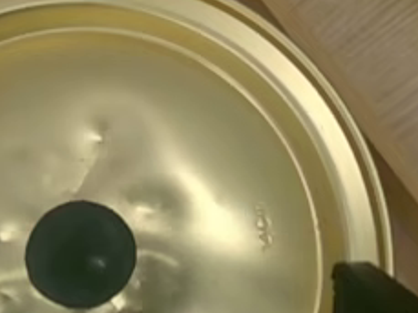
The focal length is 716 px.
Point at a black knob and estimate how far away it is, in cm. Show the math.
Location: (79, 251)
Endpoints: (41, 294), (119, 215)
Span in the image = √((119 − 41)² + (294 − 215)²) = 111 px
Physical span ≈ 2.8 cm
Depth = focal length × physical span ÷ span in the image = 716 × 2.8 ÷ 111 = 18.1 cm
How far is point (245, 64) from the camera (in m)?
0.21
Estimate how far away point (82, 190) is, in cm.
19.1
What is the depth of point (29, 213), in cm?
18.7
